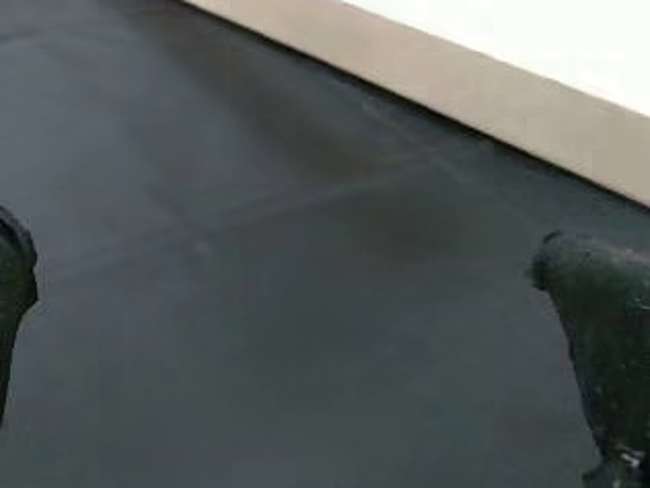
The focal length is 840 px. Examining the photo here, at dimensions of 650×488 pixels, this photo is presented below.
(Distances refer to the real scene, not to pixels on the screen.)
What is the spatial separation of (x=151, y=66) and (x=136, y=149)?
0.255ft

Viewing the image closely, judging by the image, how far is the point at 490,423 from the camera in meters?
0.223

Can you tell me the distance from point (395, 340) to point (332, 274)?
0.110 feet

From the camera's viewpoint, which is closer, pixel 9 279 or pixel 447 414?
pixel 9 279

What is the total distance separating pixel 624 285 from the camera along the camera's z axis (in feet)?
0.304

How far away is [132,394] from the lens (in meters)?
0.221

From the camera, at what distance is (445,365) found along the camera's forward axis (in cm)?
23.9

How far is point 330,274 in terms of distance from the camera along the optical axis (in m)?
0.268

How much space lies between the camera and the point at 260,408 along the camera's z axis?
0.725 ft

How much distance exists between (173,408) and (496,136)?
191 mm

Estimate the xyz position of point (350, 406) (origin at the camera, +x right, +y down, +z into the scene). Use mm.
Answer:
(6, 41, 224)

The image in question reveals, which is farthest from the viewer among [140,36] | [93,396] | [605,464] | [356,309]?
[140,36]

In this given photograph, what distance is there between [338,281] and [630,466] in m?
0.180

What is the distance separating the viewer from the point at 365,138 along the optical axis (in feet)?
1.114

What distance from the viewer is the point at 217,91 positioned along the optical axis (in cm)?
36.5

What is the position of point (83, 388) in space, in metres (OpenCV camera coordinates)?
(-0.064, 0.038, 0.222)

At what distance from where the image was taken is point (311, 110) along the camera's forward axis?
1.171 ft

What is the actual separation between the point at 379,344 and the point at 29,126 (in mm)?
178

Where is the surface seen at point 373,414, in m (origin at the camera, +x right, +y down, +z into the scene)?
(0.012, 0.043, 0.222)

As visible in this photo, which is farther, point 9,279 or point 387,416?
point 387,416

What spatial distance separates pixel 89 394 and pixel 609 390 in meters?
0.158

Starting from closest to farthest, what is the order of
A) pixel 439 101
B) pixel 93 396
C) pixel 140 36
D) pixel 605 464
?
1. pixel 605 464
2. pixel 93 396
3. pixel 439 101
4. pixel 140 36
